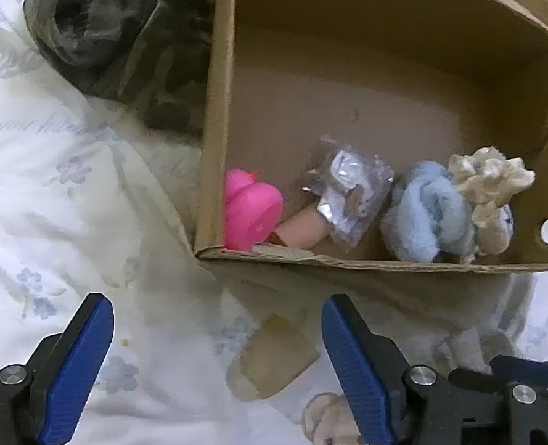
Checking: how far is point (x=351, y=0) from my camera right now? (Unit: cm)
Point (x=351, y=0) sits about 23cm away.
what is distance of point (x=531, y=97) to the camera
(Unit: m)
Looks like 0.27m.
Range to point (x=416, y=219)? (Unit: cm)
It's roughly 22cm from the lens.
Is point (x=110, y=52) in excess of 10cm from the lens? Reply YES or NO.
YES
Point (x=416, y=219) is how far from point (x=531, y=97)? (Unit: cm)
roughly 19cm
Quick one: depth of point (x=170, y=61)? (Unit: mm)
I'd say 230mm.
